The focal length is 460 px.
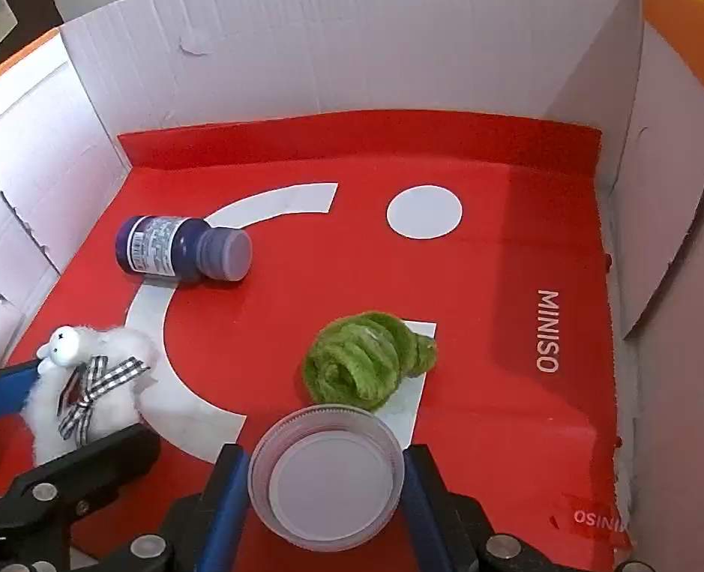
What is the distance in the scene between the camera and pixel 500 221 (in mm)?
183

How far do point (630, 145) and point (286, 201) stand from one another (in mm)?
156

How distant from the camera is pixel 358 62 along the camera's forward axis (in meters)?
0.186

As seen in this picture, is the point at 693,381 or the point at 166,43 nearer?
the point at 693,381

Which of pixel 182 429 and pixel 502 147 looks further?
pixel 502 147

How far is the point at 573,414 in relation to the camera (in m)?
0.127

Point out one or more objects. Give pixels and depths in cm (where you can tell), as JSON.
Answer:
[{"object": "green fuzzy ball", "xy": [363, 365], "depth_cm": 12.0}, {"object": "dark blue bottle", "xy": [184, 249], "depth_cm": 17.2}, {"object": "small round clear plastic tub", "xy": [326, 489]}]

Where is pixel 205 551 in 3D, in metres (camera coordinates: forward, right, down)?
(0.070, -0.026, 0.047)

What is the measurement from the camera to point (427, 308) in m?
0.163

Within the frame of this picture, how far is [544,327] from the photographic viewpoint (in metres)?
0.150

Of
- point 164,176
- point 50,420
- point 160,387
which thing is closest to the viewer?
point 50,420

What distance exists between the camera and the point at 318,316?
0.553ft

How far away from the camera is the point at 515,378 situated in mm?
139

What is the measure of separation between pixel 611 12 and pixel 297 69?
0.137m

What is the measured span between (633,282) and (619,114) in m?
0.072

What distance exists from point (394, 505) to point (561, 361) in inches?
2.86

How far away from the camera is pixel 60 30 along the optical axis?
18.5 centimetres

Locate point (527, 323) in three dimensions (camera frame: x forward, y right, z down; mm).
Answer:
(152, 61, 12)
